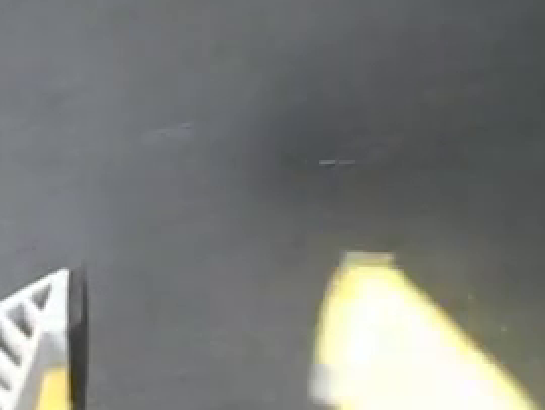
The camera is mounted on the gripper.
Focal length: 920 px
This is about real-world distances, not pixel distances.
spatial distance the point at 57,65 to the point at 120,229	3 cm.
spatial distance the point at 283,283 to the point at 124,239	3 cm.
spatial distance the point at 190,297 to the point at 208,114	3 cm.
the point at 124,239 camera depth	17 cm.
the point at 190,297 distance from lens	17 cm.
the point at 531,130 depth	17 cm.
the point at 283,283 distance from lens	17 cm.
